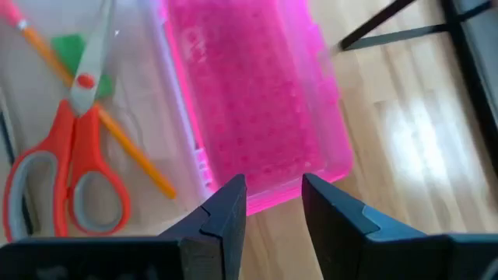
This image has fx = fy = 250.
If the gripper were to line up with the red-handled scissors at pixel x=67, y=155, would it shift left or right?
left
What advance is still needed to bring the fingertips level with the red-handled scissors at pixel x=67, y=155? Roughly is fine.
0.05 m
